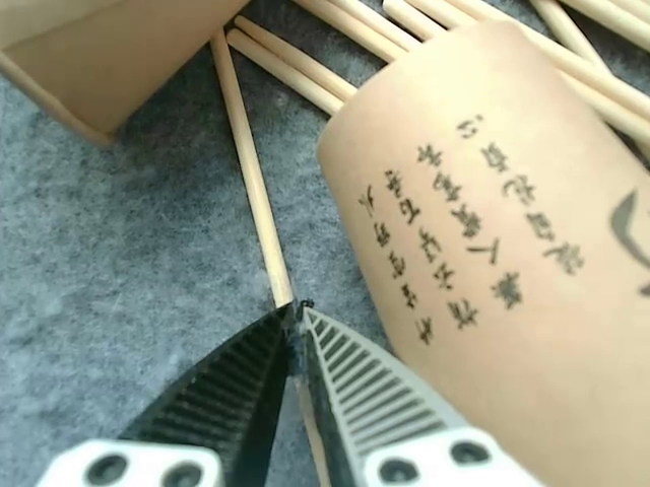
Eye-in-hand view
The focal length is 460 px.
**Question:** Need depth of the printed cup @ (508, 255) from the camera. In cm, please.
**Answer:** Approx. 7.5 cm

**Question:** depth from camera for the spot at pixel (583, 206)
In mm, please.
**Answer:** Approx. 73 mm

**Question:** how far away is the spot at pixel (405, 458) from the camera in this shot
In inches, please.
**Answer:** Approx. 2.8 in

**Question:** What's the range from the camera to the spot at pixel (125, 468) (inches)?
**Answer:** Approx. 2.8 in

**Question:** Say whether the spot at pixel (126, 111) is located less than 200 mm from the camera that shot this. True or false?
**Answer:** True

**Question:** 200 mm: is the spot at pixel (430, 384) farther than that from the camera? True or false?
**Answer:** False

